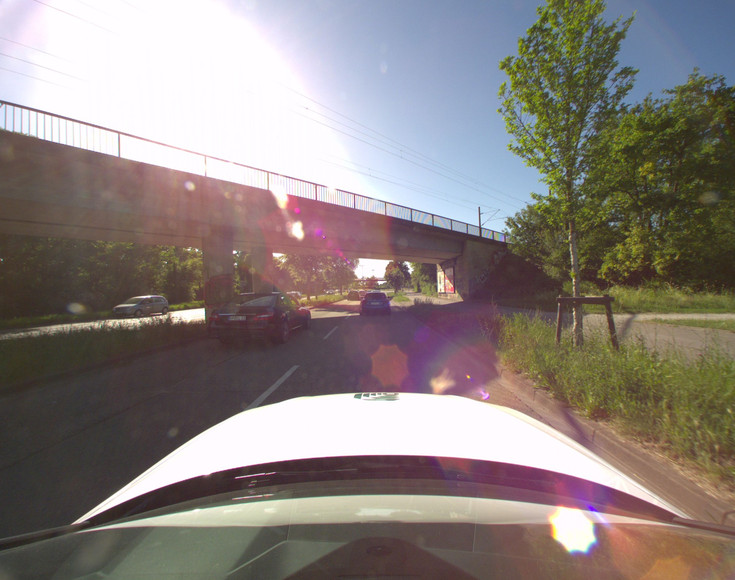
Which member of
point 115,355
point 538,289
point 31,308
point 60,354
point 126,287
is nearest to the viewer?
point 60,354

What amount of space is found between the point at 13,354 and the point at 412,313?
14872mm

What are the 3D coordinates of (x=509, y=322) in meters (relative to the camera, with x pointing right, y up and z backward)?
(3.50, -0.87, -7.05)

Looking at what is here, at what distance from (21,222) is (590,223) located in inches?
1181

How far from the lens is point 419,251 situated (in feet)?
76.1

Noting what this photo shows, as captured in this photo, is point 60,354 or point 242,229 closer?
point 60,354

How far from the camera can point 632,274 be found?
1451 centimetres

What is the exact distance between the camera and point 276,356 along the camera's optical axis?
21.0 feet

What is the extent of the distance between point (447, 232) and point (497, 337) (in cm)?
1665

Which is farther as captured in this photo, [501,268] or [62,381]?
[501,268]

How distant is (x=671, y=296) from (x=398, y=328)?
11552 mm

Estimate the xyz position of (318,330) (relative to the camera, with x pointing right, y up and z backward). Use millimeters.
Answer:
(-2045, -1565, -10342)

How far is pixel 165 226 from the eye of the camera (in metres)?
12.1

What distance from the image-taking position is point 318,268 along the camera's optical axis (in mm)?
33486

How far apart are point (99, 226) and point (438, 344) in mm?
14916

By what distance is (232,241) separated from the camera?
13898 millimetres

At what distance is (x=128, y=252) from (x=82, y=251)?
6572 millimetres

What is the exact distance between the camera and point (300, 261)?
3170 centimetres

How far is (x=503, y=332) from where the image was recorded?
6.30 m

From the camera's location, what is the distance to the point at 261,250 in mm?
18503

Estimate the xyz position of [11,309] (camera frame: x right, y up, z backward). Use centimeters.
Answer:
(-2628, -156, -2003)

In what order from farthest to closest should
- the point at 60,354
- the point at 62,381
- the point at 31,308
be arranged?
the point at 31,308 > the point at 60,354 > the point at 62,381

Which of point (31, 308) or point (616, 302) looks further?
point (31, 308)
